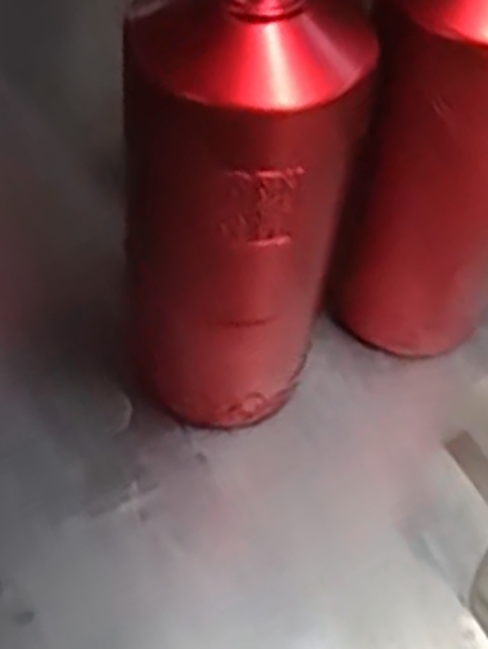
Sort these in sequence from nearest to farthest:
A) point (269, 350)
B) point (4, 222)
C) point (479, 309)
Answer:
point (269, 350), point (479, 309), point (4, 222)

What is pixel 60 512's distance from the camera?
1.366ft

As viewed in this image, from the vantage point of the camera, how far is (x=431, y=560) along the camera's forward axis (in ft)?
1.404

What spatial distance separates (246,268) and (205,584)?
0.129m

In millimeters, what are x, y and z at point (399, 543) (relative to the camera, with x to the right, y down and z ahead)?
(61, 85, 431)

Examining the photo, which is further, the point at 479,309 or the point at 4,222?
the point at 4,222

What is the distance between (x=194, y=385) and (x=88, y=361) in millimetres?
55

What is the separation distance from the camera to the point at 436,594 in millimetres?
420

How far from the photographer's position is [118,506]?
0.424 m

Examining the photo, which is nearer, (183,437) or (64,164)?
(183,437)

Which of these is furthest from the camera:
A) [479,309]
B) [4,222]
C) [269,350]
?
[4,222]

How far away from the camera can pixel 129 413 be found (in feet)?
1.457

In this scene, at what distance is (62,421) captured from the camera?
43.9 centimetres

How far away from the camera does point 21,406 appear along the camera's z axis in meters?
0.444

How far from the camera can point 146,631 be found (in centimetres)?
39.9

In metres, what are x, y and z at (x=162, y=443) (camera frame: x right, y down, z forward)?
(-0.033, 0.048, 0.441)

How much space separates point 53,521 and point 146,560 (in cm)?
3.8

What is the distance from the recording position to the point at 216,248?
35.5 cm

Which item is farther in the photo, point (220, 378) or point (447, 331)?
point (447, 331)

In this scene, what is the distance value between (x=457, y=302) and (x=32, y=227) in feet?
0.679

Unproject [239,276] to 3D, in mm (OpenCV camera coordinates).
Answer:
(-2, -17, 364)

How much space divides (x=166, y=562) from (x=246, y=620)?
0.120 ft
